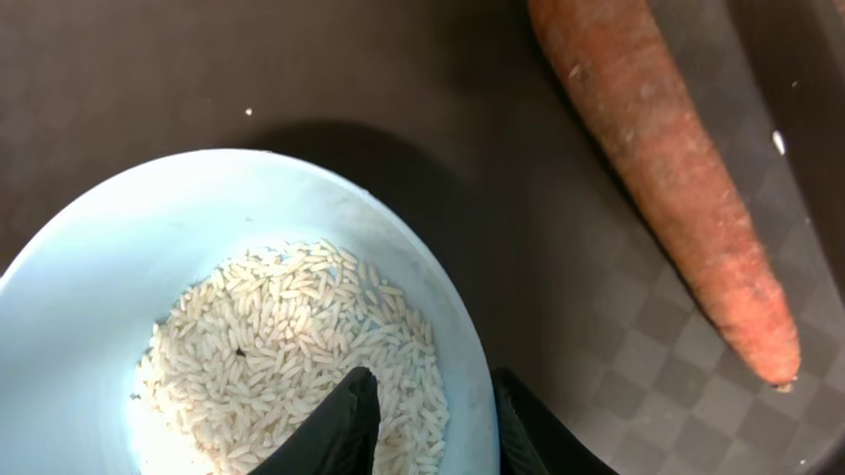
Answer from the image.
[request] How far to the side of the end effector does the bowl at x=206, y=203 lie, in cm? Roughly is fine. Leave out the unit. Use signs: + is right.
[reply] -5
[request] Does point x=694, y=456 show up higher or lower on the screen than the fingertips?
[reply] lower
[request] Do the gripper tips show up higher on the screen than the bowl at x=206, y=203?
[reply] no
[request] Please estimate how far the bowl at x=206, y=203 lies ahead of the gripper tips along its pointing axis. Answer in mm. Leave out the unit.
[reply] 25
